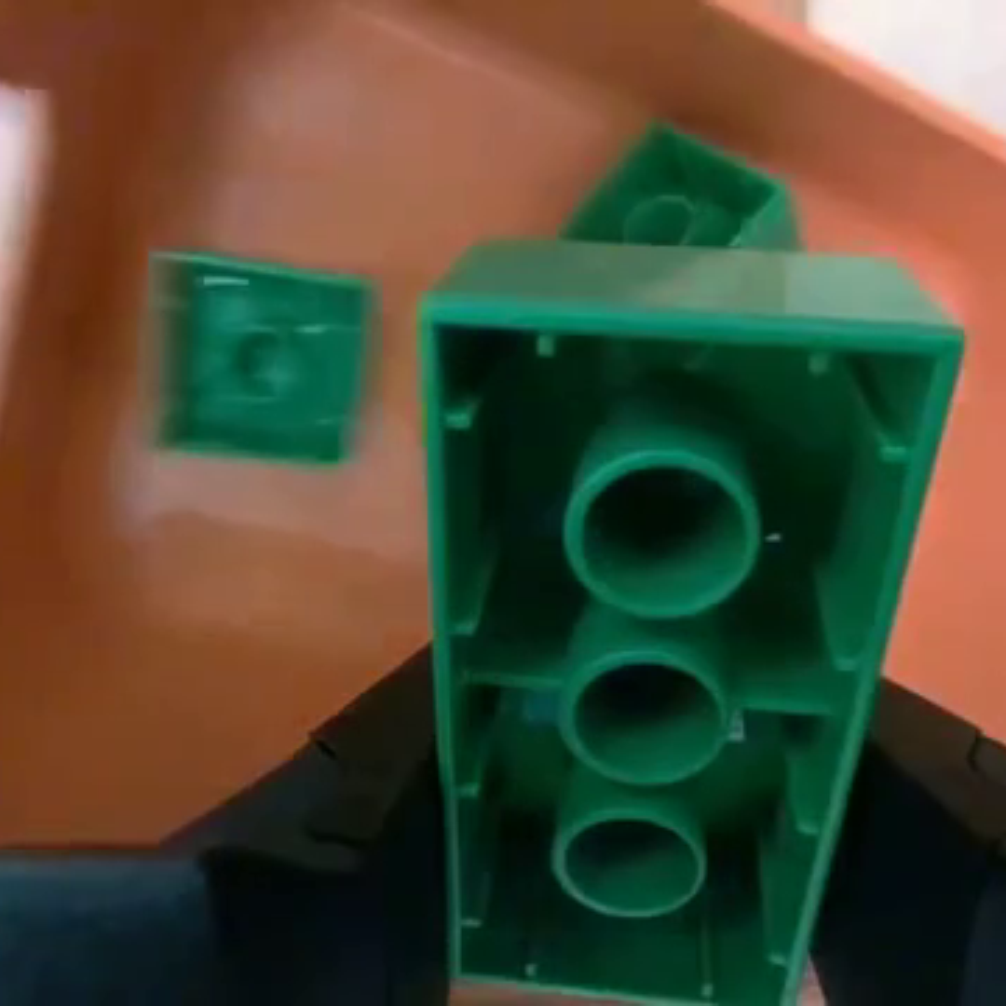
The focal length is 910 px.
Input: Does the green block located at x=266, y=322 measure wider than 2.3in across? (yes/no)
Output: no
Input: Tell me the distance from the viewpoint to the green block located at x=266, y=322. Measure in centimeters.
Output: I'd estimate 16.3cm.
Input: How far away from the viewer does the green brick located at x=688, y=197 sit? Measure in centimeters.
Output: 16.8cm from the camera.
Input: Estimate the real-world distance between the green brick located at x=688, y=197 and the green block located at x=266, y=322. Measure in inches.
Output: Estimated: 3.2in.
